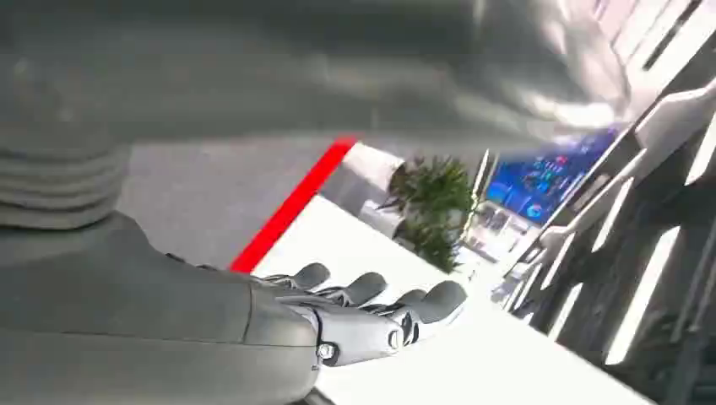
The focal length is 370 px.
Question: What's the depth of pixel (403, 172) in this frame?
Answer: 8.8 feet

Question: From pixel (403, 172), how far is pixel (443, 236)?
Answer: 2.0 feet

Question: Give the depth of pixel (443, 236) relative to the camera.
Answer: 9.3 feet

